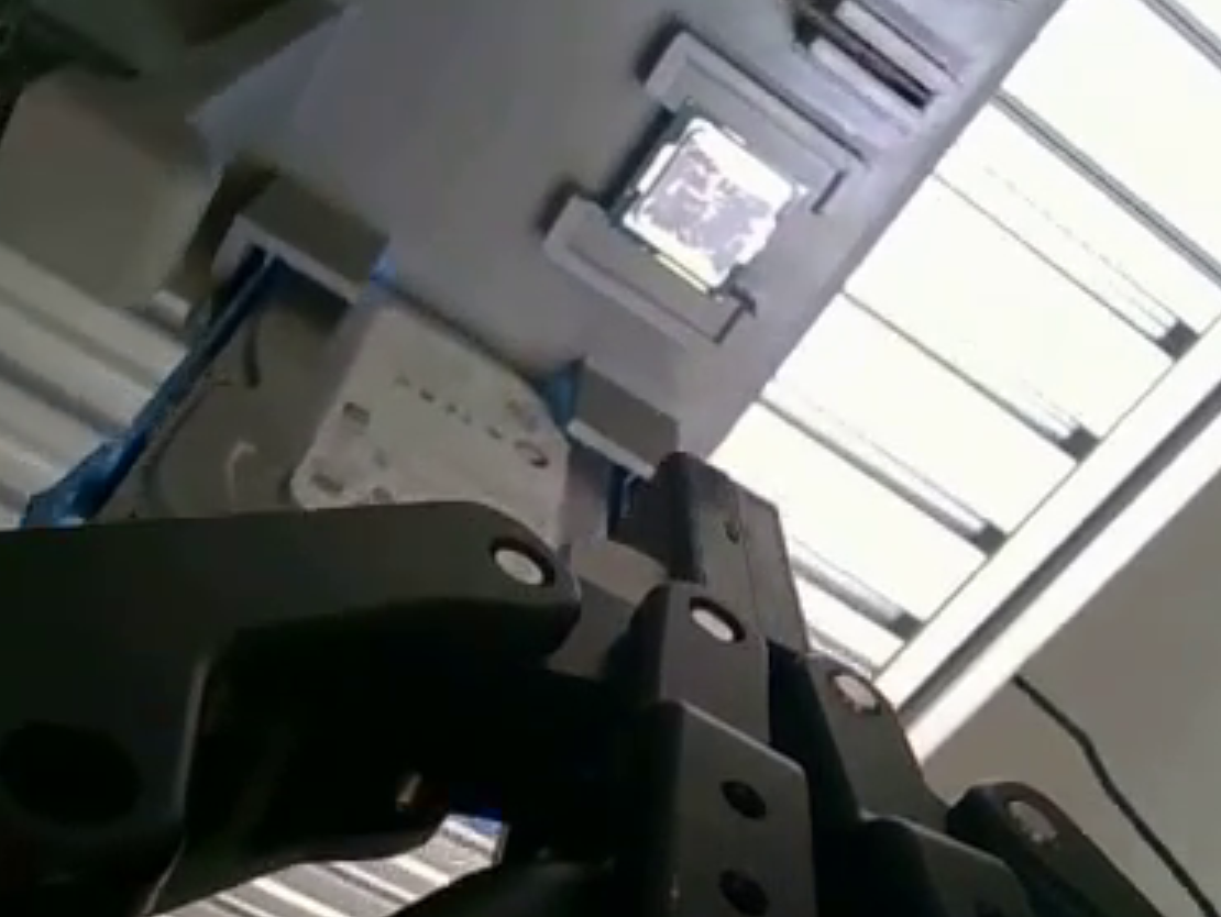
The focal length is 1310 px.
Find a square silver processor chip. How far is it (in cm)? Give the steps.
Position in the image: (707, 206)
Edge pixels: (648, 160), (764, 247)
Size in pixels = √((764 − 648)² + (247 − 160)²) = 145 px
True size ≈ 3.6 cm
Depth = focal length × true size ÷ size in pixels = 1310 × 3.6 ÷ 145 = 32.5 cm
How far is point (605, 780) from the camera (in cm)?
10.4
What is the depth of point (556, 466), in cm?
33.0
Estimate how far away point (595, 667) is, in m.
0.111
